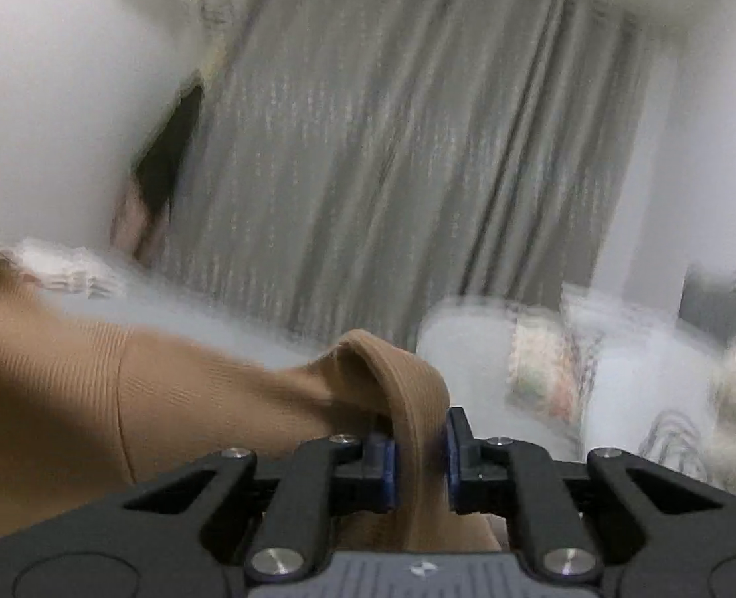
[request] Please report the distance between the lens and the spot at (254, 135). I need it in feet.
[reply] 9 feet.
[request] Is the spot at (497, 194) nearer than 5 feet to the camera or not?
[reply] No.
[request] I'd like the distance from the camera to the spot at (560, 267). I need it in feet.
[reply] 8 feet.
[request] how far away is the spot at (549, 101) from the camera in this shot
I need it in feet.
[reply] 8 feet.
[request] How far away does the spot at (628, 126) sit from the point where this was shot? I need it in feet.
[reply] 8 feet.
